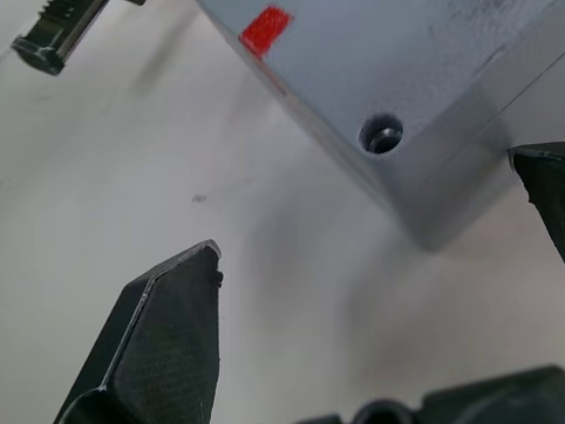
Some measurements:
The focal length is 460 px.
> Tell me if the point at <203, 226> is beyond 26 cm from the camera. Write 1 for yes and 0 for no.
0
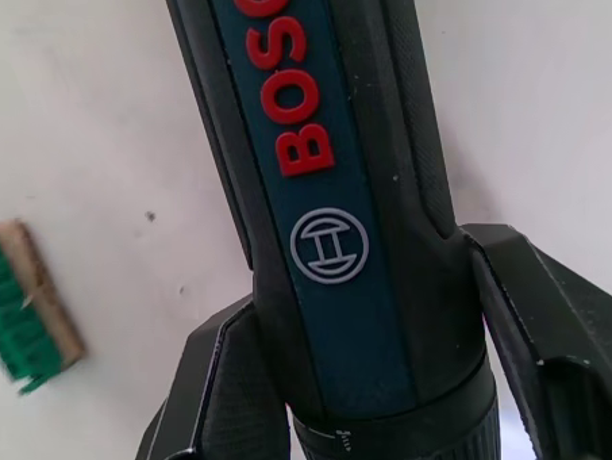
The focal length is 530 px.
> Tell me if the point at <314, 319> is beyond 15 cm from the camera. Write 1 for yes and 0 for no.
0
